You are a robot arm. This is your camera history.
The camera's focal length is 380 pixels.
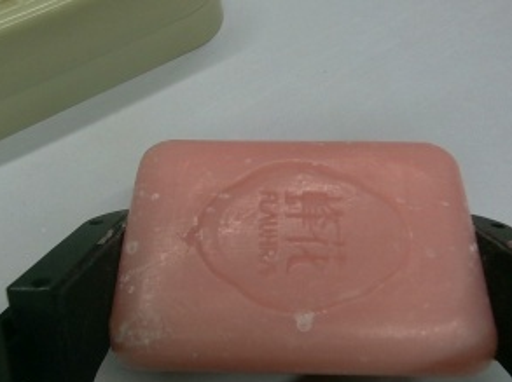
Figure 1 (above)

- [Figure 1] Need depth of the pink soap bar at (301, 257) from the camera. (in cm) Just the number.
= 7.3
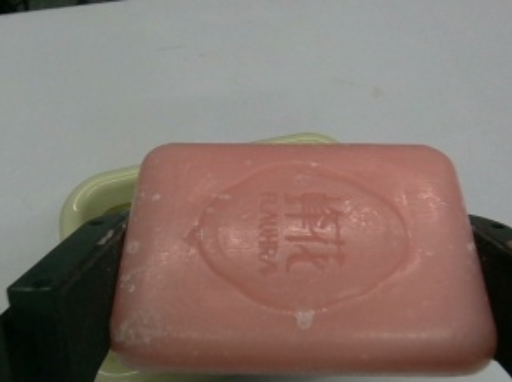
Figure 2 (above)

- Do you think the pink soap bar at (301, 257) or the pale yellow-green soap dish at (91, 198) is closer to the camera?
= pink soap bar
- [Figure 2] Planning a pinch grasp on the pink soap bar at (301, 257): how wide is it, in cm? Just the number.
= 4.9
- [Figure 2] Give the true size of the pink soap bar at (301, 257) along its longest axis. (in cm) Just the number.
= 7.3
